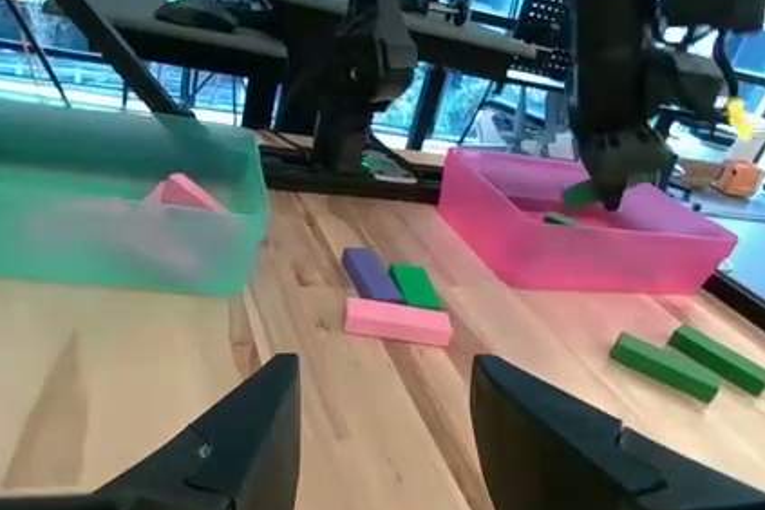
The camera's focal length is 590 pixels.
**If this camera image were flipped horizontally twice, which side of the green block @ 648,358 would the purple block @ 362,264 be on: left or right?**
left

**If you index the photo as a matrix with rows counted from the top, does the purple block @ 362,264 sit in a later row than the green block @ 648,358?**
no

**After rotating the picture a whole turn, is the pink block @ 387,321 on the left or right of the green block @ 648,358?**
left

